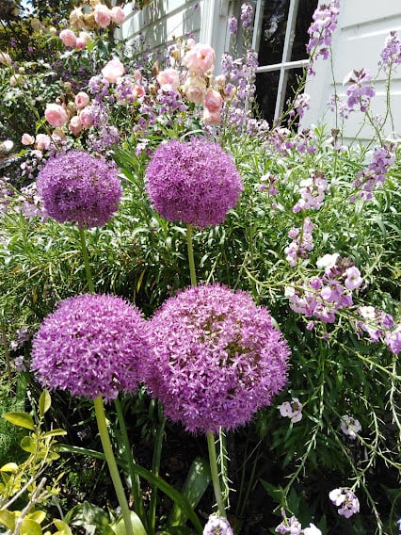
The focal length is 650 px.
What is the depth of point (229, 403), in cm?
59.1
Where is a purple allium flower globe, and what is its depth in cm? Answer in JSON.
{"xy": [215, 358], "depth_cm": 59.4}
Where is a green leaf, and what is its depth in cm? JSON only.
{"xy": [192, 490], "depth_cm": 83.3}
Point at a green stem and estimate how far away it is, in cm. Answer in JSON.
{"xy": [131, 465], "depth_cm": 79.2}
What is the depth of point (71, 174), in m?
0.758
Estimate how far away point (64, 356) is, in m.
0.586
